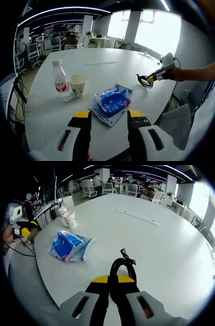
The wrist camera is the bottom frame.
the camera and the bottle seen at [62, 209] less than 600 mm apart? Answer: yep
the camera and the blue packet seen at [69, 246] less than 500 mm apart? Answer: yep
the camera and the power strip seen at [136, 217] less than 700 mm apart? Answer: yep
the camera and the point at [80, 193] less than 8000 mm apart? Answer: yep
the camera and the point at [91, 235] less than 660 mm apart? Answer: yep
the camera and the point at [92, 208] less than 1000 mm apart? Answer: yep
